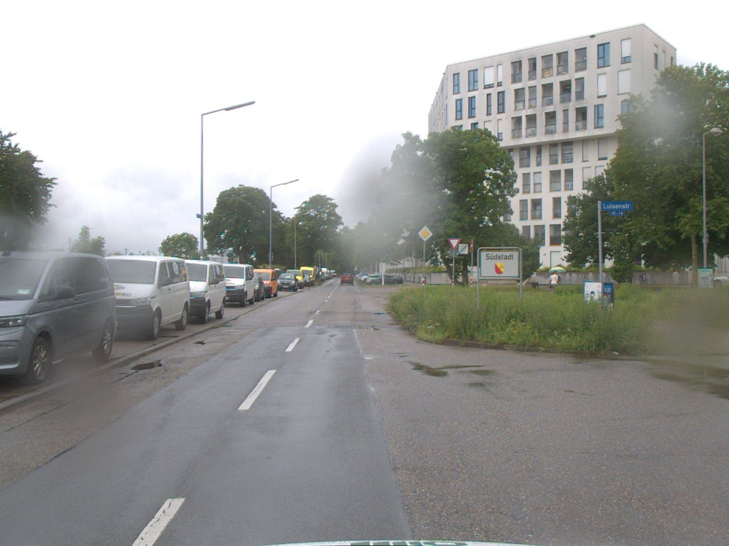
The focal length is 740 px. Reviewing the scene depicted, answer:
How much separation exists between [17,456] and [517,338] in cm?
1095

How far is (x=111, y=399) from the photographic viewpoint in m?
9.64

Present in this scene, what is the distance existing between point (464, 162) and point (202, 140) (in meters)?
26.9

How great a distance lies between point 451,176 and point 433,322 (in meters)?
38.3

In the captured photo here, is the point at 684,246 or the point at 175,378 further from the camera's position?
the point at 684,246

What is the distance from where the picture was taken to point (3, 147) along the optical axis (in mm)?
55281

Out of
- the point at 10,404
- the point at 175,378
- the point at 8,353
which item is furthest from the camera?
the point at 175,378

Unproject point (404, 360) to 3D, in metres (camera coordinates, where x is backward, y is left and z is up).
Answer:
(-13.06, -0.70, -1.48)

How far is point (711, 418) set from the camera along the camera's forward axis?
25.0ft

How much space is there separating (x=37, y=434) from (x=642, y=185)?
53.7 meters

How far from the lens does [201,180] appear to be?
1285 inches

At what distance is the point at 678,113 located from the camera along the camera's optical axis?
55.3 metres

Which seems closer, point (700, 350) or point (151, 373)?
point (151, 373)

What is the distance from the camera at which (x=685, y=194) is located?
5243cm

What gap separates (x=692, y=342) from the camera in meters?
14.4

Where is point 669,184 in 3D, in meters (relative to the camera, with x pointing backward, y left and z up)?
(-52.15, -21.71, 6.02)

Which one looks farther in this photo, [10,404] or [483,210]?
[483,210]

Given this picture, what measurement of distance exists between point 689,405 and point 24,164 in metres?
53.6

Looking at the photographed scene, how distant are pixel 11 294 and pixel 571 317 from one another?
10462 millimetres

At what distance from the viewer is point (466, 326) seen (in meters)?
16.6

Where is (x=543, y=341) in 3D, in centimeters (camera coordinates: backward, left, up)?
(-1500, -365, -134)

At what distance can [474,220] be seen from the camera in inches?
2207

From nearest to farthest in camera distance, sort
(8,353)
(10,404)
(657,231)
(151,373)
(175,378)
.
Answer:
(10,404) → (8,353) → (175,378) → (151,373) → (657,231)
